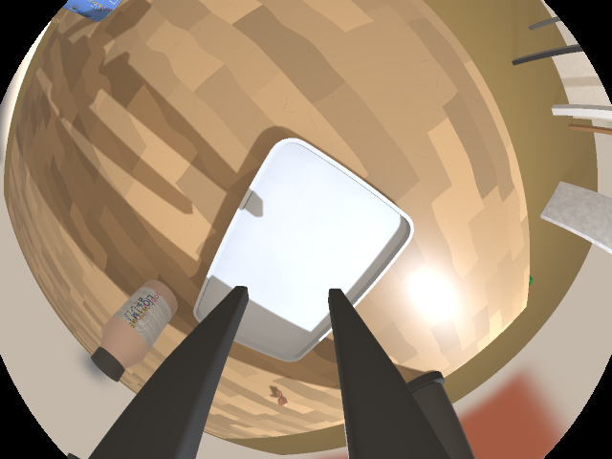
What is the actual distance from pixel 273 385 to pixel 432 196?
30.8 centimetres

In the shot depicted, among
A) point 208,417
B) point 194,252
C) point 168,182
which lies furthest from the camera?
point 208,417

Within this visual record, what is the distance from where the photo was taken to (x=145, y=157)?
5.22 inches

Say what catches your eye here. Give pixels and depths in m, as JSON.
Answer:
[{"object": "tray", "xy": [302, 249], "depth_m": 0.158}, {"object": "bolt", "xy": [281, 401], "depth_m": 0.235}, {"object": "bottle", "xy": [135, 329], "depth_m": 0.115}]

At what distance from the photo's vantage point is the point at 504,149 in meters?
0.13

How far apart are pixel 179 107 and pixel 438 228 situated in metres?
0.24

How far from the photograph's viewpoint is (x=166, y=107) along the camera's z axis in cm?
12.0

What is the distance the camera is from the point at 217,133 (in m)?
0.13

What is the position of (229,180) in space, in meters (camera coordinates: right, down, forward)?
(-0.057, -0.037, 0.143)

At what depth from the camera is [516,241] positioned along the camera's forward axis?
16.6cm

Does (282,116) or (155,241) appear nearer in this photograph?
(282,116)

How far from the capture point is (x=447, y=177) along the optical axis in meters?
0.14

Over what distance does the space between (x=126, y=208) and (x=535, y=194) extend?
2131 millimetres

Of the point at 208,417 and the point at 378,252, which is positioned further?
the point at 208,417

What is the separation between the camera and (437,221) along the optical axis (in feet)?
0.51

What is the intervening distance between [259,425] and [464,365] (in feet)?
8.40

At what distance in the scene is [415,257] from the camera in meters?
0.17

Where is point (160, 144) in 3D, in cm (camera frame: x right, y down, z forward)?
(-12.1, -7.0, 13.0)
